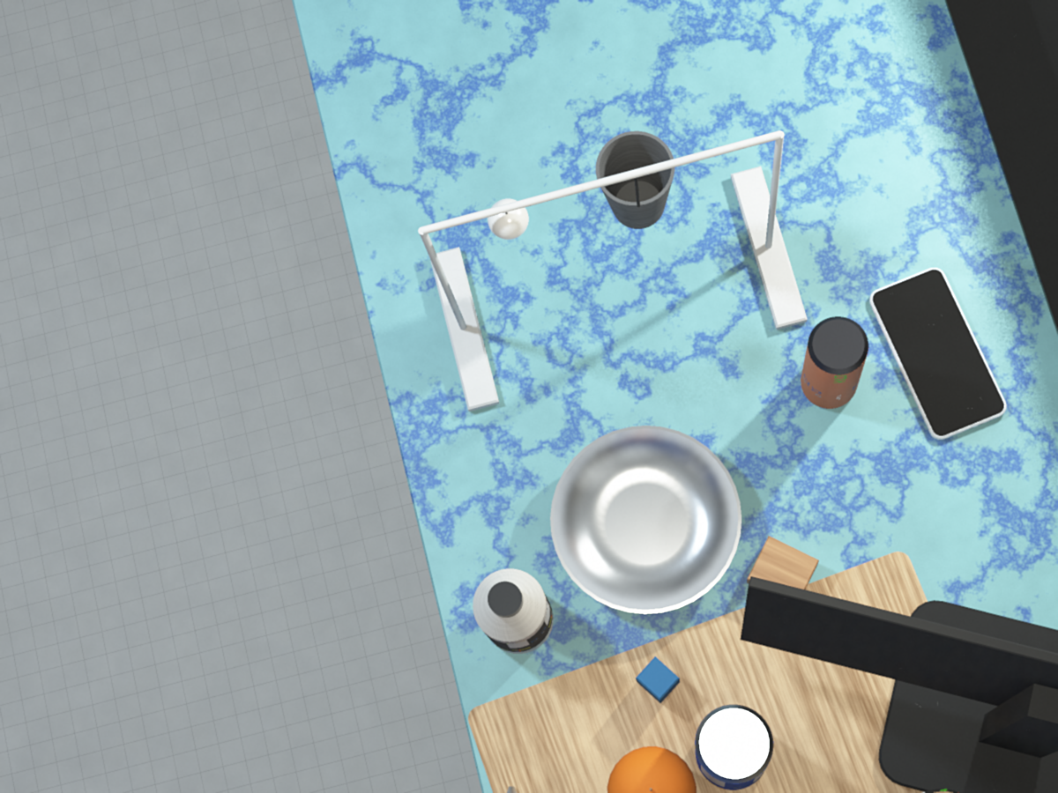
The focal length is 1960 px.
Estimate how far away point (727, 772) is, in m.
1.639
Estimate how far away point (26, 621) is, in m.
2.679
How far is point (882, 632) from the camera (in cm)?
144.7
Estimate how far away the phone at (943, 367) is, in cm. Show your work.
Actual size ~ 15.5 cm
Edges: (903, 279), (972, 428)
Size in the image = sqrt((972 - 903)**2 + (428 - 279)**2) = 164 px
Distance = focal length * actual size / size in the image = 1960 * 15.5 / 164 = 185.2 cm
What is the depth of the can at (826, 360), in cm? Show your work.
Actual size ~ 5.1 cm
Edges: (805, 355), (862, 369)
Size in the image = sqrt((862 - 805)**2 + (369 - 355)**2) = 59 px
Distance = focal length * actual size / size in the image = 1960 * 5.1 / 59 = 169.4 cm
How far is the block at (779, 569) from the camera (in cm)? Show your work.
Actual size ~ 5.1 cm
Edges: (757, 558), (807, 584)
Size in the image = sqrt((807 - 757)**2 + (584 - 558)**2) = 56 px
Distance = focal length * actual size / size in the image = 1960 * 5.1 / 56 = 178.5 cm
